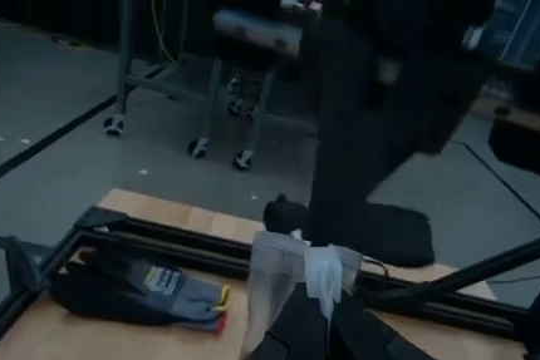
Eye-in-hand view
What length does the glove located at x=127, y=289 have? 0.217 m
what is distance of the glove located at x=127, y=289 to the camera 0.523 m
